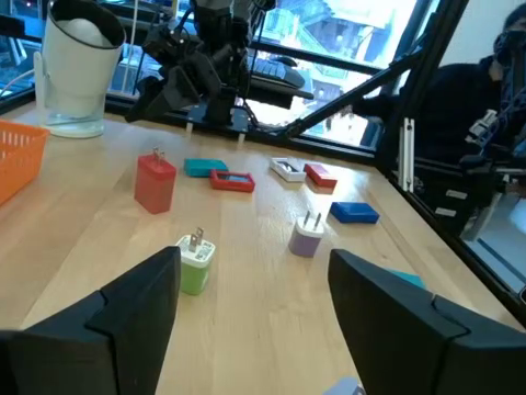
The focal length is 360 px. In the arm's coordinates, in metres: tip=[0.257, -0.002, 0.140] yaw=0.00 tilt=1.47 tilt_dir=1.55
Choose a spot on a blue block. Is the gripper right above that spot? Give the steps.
Blue block: at (352, 213)
Where the gripper would land: below the picture
Gap right in the picture: about 0.206 m
Gap up in the picture: about 0.354 m
Picture right, in the arm's axes = (cos(yaw), sin(yaw)) = (cos(0.00), sin(0.00)) = (1.000, 0.000)
Picture up, in the arm's axes = (-sin(yaw), cos(yaw)) = (0.000, 1.000)
Move = gap right * picture right + gap up * picture up = 0.206 * (1.000, 0.000) + 0.354 * (0.000, 1.000) = (0.206, 0.354) m
Goal = tip + move = (0.257, -0.002) + (0.206, 0.354) = (0.463, 0.352) m
Length of the move = sqrt(0.206^2 + 0.354^2) = 0.410 m
Lined up (within 0.02 m)? 0.410 >= 0.02, so no
